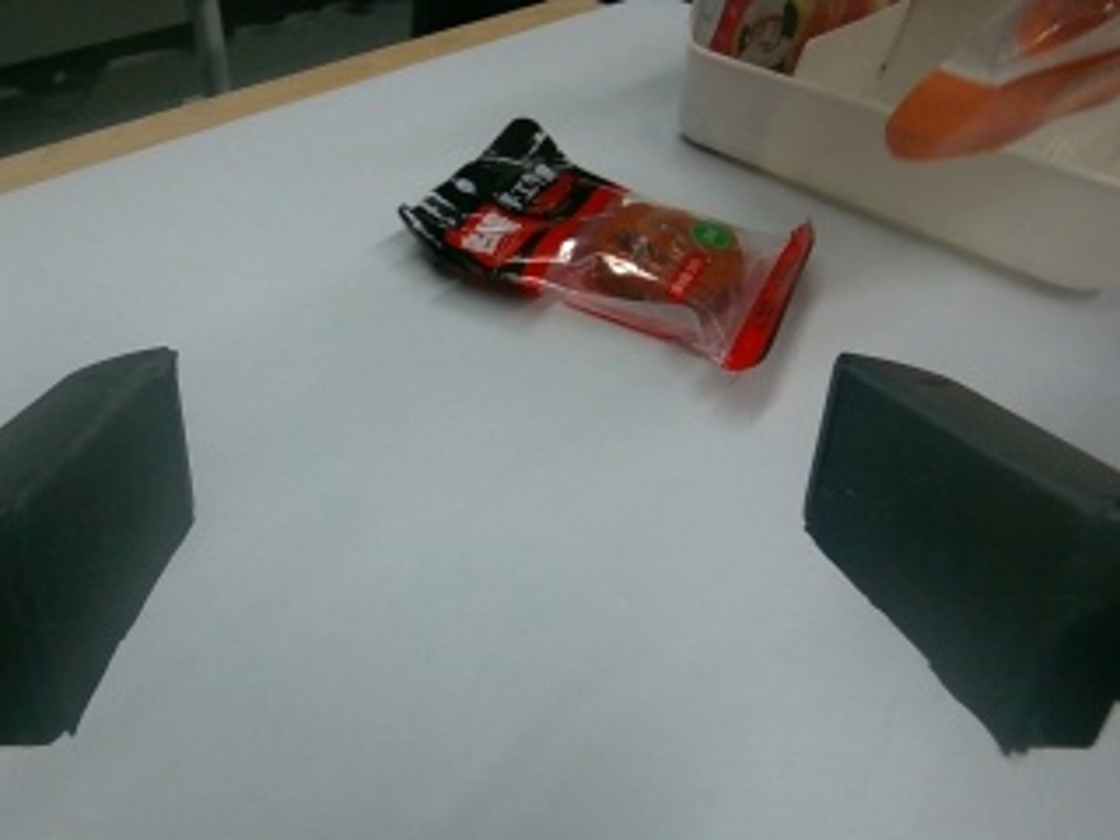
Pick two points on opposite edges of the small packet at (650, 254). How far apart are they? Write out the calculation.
True size ~ 15.1 cm
Edge pixels: (452, 179), (786, 306)
Size in the image = sqrt((786 - 452)**2 + (306 - 179)**2) = 357 px
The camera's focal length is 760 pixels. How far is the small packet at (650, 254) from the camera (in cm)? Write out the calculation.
Depth = focal length * true size / size in the image = 760 * 15.1 / 357 = 32.1 cm
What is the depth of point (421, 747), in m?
0.18
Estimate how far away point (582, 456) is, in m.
0.24
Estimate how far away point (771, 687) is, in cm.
19.1
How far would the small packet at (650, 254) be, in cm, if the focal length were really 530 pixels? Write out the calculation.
Depth = focal length * true size / size in the image = 530 * 15.1 / 357 = 22.4 cm
